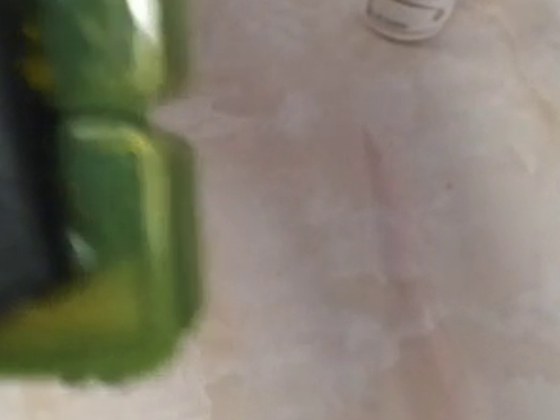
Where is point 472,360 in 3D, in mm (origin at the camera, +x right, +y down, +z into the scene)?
(54, 42, 268)

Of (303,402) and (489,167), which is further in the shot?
(489,167)

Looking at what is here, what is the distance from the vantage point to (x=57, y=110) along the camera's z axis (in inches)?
3.93

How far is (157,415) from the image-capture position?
0.251m

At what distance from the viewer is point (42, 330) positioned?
0.100 meters

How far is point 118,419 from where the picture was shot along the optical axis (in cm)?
24.9

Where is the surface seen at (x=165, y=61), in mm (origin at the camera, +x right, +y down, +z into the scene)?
(-12, -16, 100)

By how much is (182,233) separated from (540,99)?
0.242 meters

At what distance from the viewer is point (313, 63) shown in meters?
0.319

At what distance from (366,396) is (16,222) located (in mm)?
180

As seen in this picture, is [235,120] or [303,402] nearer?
[303,402]

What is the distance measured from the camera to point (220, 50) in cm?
31.8

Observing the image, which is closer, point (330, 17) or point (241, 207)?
point (241, 207)

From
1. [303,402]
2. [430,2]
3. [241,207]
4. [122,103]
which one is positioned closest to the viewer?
[122,103]

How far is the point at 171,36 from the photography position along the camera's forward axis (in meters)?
0.102

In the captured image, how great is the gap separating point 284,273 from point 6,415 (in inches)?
3.45

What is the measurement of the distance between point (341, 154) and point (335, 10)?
0.200ft

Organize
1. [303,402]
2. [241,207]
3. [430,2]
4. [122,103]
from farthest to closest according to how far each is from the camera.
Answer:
[430,2] → [241,207] → [303,402] → [122,103]

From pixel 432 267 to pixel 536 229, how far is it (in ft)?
0.123

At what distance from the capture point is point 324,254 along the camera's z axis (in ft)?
0.924

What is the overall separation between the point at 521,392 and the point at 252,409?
2.99 inches

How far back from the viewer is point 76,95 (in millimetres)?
100

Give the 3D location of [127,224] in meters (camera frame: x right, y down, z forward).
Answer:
(-0.016, 0.001, 0.099)
